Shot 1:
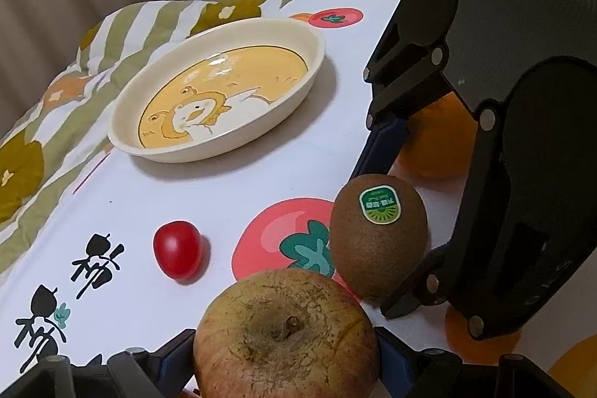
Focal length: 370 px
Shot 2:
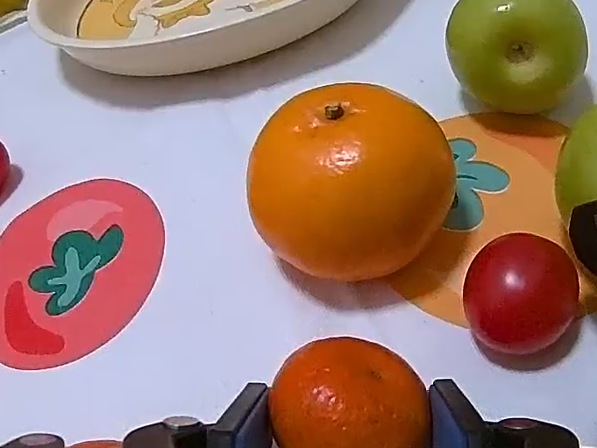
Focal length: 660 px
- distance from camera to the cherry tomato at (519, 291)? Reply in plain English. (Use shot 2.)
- Approximately 16.4 cm.
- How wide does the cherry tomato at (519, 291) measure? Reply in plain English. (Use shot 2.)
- 3.2 cm, roughly.
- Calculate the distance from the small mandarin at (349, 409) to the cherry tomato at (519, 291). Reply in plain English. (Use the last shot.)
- It's about 5.8 cm.
